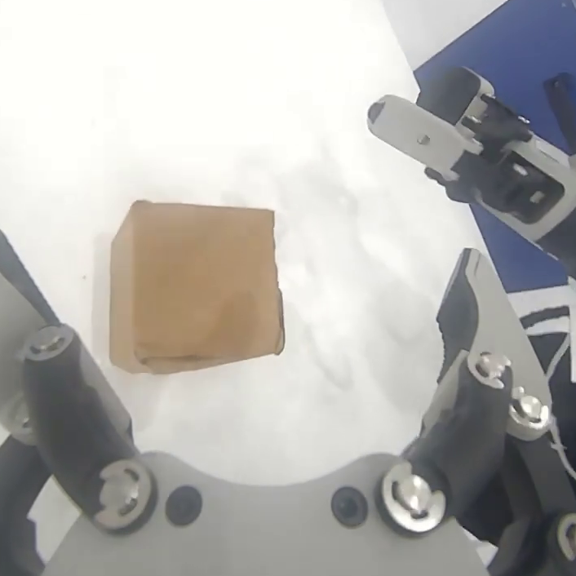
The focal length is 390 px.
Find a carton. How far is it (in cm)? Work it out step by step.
Pixel: (197, 286)
Edge pixels: (197, 205), (197, 369)
Apparent size = 369 - 205 = 164 px
Real size: about 8.3 cm
Distance = focal length * real size / apparent size = 390 * 8.3 / 164 = 19.7 cm
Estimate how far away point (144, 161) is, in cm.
29.0
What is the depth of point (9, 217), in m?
0.235
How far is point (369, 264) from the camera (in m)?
0.376
